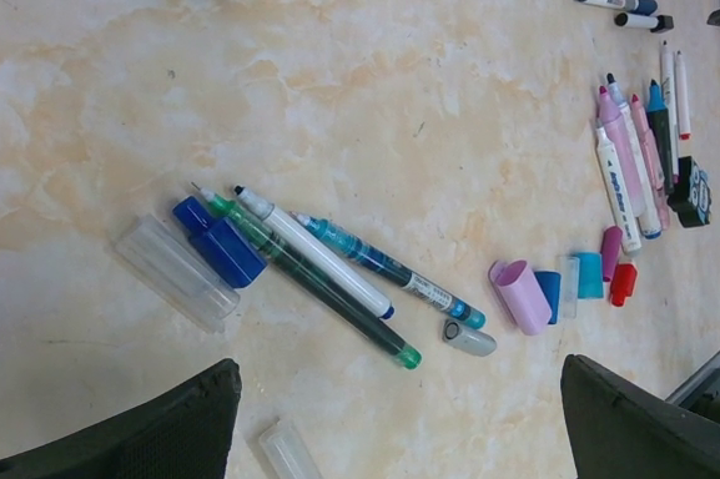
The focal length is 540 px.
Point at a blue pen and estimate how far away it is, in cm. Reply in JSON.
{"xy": [346, 243], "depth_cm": 22.0}
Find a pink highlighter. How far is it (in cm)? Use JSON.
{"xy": [610, 117], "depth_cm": 39.5}
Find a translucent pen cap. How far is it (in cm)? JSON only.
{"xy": [180, 277], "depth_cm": 17.3}
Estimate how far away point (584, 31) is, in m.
0.392
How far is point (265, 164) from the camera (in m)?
0.203
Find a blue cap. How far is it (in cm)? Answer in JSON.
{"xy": [231, 256], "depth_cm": 17.9}
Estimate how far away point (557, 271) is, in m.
0.353
